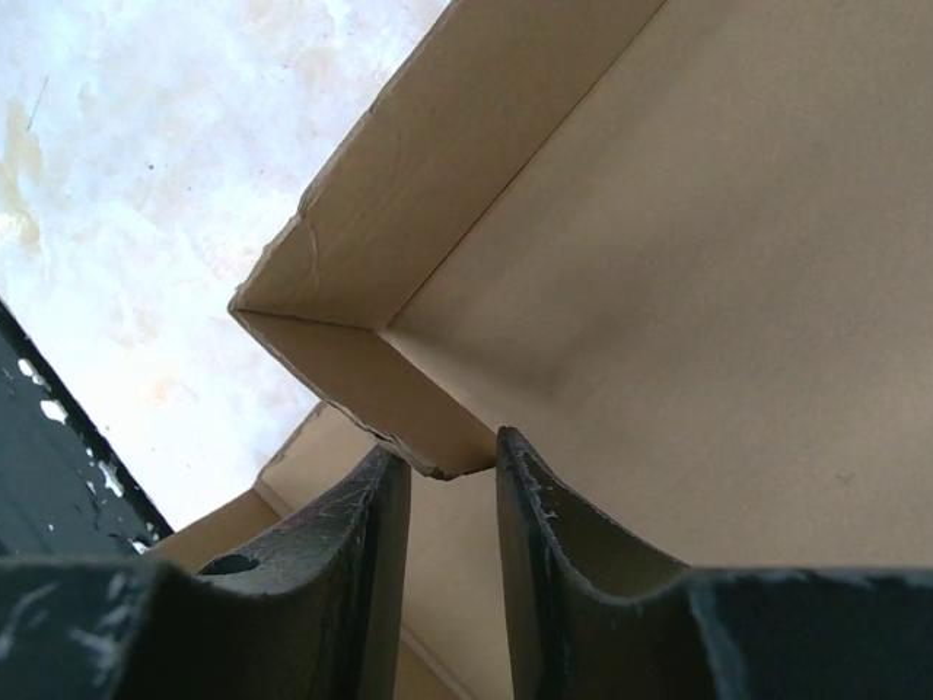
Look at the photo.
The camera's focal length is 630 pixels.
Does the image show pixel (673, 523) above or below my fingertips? below
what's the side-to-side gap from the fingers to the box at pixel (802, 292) 90 millimeters right
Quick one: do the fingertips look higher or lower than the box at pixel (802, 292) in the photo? lower
